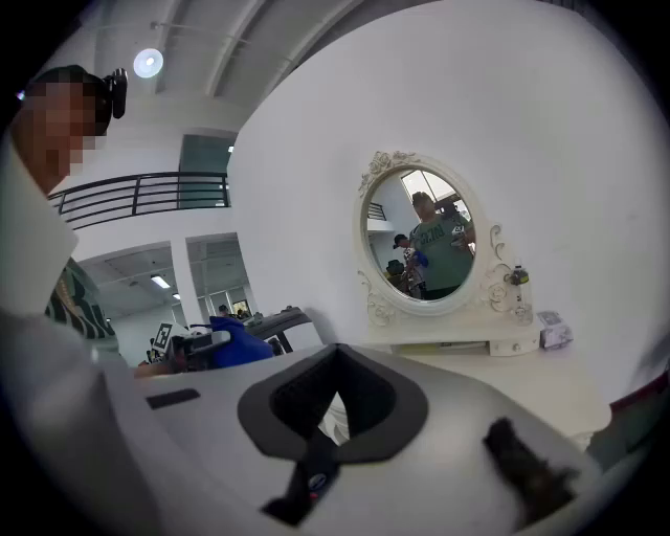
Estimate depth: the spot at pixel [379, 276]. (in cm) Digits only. 70.2
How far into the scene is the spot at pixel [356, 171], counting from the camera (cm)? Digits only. 67.0
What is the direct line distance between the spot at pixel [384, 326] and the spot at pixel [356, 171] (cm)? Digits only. 74.3
